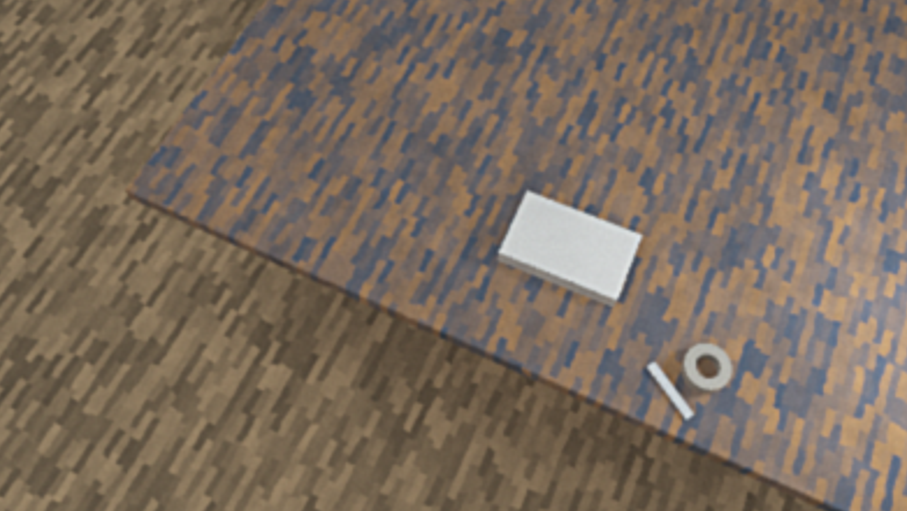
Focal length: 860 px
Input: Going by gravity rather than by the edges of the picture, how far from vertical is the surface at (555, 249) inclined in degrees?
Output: about 90°
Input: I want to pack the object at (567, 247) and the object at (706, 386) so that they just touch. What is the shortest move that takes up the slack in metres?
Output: about 0.109 meters
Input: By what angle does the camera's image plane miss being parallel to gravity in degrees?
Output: about 66°
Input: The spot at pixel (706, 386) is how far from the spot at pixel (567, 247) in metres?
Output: about 0.249 meters
